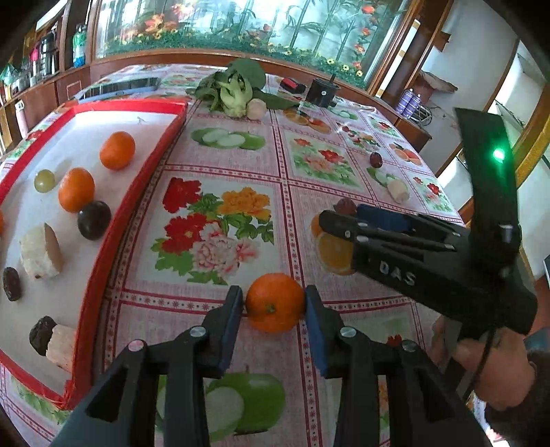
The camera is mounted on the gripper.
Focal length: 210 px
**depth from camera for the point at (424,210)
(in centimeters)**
About 26.8 cm.

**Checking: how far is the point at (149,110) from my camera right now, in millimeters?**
197 mm or so.

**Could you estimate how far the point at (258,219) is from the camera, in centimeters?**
About 16.7 cm from the camera.

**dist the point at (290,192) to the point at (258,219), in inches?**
Just about 1.9 in.

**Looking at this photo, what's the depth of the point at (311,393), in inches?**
Roughly 4.0 in from the viewpoint.

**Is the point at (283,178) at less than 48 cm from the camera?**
Yep.

